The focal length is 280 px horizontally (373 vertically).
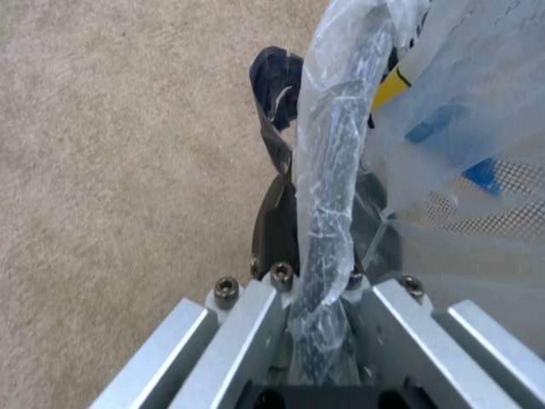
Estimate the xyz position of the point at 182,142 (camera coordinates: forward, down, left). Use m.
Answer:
(0.421, -0.073, 0.137)

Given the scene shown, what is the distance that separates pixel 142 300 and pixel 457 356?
369mm

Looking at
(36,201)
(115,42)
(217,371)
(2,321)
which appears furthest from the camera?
(115,42)

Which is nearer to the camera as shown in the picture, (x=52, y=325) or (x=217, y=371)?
(x=217, y=371)

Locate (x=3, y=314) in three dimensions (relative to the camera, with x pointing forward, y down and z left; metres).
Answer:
(0.338, 0.100, 0.334)

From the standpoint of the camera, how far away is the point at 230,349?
2.74 inches

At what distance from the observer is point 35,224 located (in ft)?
1.213

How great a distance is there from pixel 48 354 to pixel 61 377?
27 millimetres

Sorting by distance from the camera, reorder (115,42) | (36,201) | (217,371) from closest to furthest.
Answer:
(217,371), (36,201), (115,42)

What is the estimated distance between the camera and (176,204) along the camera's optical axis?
39.6 cm

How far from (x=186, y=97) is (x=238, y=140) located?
10.0 centimetres

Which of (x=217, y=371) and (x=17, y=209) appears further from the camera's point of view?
(x=17, y=209)

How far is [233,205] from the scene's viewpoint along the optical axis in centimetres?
40.4

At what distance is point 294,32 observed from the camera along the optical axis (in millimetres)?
490

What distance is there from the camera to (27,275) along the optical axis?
352 millimetres

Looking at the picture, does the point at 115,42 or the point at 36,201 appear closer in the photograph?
the point at 36,201

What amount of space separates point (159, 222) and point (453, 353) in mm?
379

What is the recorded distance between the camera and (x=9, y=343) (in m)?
0.330

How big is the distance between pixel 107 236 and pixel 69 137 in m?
0.136

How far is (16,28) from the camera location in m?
0.459

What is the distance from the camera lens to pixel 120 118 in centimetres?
42.3

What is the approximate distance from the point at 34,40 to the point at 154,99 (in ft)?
0.739

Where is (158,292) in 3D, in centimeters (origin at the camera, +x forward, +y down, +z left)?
(36.3, 8.5, 15.1)
